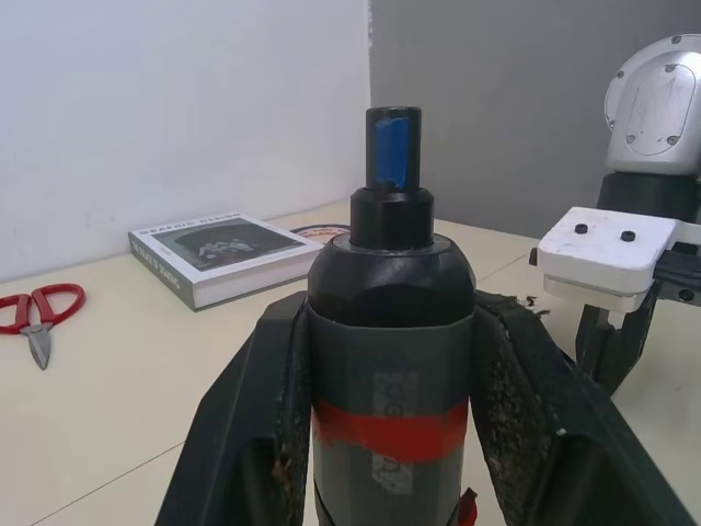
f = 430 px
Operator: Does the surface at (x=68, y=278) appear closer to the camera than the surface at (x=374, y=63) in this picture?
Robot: Yes
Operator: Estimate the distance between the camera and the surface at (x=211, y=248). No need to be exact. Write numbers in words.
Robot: Fifty-seven centimetres
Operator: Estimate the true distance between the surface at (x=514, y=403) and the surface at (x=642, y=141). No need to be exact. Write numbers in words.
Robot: Twenty-four centimetres
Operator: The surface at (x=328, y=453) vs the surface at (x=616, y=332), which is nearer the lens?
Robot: The surface at (x=328, y=453)
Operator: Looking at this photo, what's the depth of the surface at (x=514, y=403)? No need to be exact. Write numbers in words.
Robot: Seven centimetres
